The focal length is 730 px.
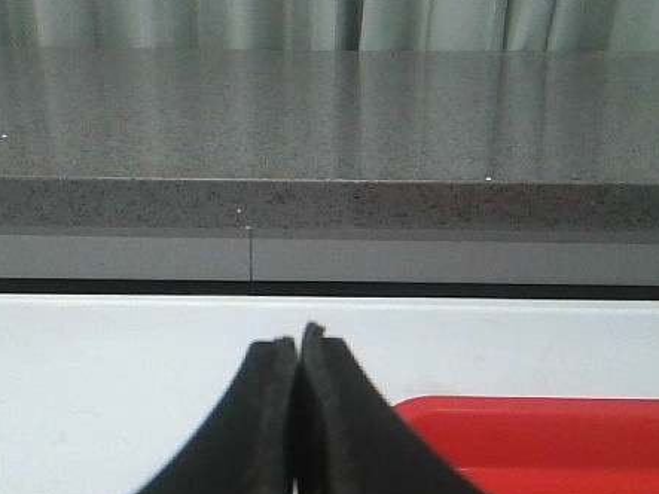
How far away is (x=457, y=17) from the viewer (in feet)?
3.637

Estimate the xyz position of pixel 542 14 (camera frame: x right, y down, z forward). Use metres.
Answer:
(0.320, -0.352, 1.110)

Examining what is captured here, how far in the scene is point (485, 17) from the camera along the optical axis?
110.0 centimetres

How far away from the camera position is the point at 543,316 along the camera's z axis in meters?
0.553

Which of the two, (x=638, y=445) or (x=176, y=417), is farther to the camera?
(x=176, y=417)

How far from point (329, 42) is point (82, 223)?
673mm

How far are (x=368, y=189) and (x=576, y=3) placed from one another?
73.6cm

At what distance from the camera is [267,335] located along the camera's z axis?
1.700ft

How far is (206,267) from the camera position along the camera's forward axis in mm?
573

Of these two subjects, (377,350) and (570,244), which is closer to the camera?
(377,350)

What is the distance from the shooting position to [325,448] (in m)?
0.089

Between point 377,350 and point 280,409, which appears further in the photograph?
point 377,350

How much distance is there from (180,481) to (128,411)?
14.92 inches

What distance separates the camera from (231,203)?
53.8 cm

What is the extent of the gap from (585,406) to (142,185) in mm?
331

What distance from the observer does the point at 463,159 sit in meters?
0.583

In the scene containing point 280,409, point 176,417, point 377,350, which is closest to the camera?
point 280,409

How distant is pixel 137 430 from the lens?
418 millimetres

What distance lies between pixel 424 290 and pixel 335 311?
79 mm

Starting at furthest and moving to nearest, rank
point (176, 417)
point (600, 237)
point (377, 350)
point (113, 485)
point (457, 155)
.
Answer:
point (457, 155)
point (600, 237)
point (377, 350)
point (176, 417)
point (113, 485)

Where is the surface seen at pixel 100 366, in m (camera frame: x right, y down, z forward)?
(-0.150, 0.079, 0.477)

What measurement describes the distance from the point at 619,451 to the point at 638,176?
23.1cm

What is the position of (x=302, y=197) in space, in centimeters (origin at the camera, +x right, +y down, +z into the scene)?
(-2.0, -3.7, 53.7)
